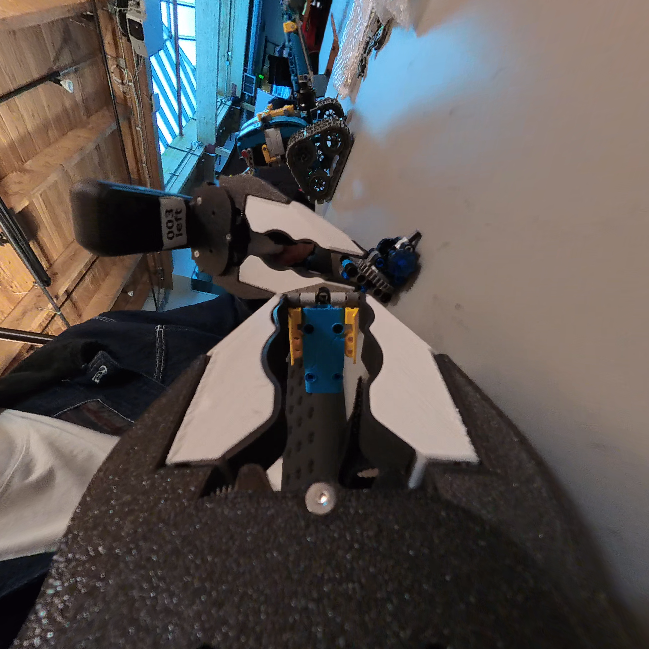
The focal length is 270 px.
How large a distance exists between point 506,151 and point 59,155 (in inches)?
196.79

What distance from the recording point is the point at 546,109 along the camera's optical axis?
0.342 ft

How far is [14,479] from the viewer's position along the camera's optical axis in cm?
26.7

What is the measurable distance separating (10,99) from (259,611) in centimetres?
479.3

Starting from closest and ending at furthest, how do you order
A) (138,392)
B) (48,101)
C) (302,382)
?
(302,382)
(138,392)
(48,101)

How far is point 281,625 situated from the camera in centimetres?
3.8

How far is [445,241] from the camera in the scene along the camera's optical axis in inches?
5.73

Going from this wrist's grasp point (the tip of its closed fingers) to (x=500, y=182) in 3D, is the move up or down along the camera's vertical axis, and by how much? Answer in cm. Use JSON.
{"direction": "up", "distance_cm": 4.7}

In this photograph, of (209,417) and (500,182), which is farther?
(500,182)

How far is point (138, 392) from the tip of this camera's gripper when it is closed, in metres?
0.327

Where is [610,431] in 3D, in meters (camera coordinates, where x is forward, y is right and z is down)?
(0.069, 0.072, 0.027)

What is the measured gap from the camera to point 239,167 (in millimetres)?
1120

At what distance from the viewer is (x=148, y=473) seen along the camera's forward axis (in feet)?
0.195

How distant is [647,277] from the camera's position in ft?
0.223

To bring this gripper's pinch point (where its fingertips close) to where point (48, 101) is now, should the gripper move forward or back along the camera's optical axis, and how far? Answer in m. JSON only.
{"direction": "forward", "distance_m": 3.041}

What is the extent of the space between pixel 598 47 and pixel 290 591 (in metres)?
0.171

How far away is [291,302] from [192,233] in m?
0.150

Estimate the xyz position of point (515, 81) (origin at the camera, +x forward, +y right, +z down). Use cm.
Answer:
(12.2, 8.6, -10.9)

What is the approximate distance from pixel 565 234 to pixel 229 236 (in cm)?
20.5

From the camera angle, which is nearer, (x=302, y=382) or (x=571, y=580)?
(x=571, y=580)

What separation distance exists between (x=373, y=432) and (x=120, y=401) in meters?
0.383

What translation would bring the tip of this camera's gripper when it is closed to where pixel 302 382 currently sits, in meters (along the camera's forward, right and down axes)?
(0.121, -0.021, 0.073)

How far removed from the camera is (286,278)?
20.2 centimetres

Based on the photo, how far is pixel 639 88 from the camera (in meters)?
0.078

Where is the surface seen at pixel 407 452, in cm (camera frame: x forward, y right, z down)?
(6.4, 2.0, 3.0)

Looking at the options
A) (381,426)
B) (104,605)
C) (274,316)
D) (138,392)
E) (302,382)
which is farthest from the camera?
(138,392)

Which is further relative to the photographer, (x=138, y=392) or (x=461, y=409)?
(x=138, y=392)
